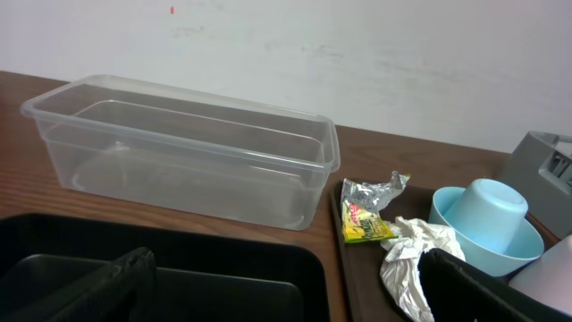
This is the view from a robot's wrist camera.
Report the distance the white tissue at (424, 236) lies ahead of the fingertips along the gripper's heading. Around 17.2 cm to go.
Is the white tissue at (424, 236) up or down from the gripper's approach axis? It's down in the gripper's frame.
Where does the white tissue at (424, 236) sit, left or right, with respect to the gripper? Confirmed: right.
